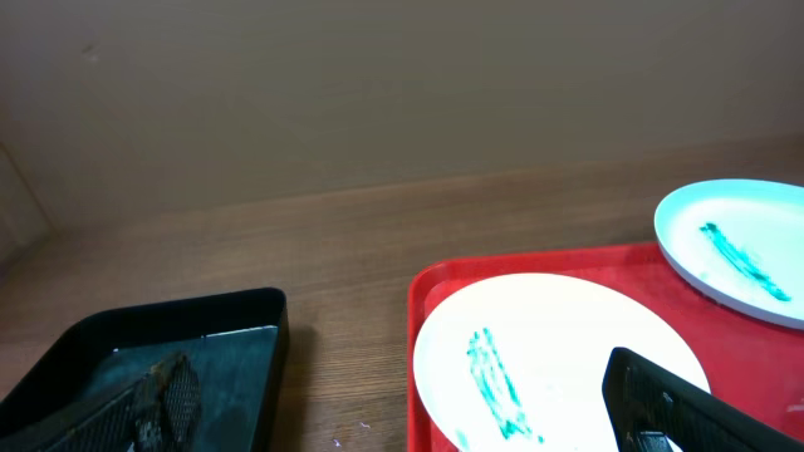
(1) Is 0.1 m more than the distance from the fingertips to the white plate at (553, 352)? (Y/N)
Solution: N
